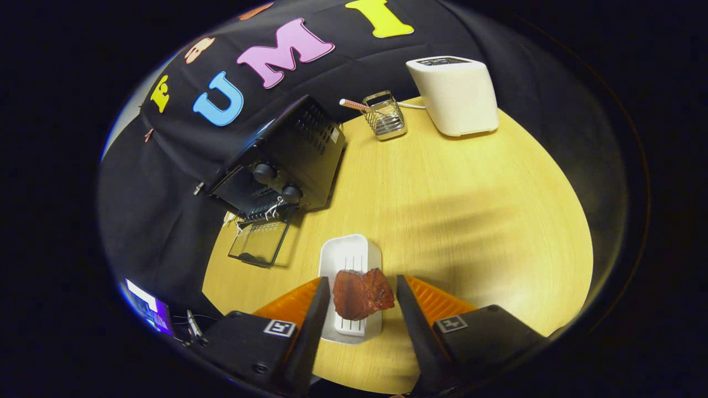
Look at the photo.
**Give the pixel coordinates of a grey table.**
not in the image

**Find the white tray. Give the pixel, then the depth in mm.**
(348, 260), 231 mm

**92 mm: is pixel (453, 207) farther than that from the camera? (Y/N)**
Y

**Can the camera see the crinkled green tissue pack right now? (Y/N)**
N

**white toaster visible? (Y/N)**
Y

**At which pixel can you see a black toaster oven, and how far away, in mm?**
(282, 160), 259 mm

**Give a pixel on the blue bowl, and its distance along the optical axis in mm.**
blue bowl not found

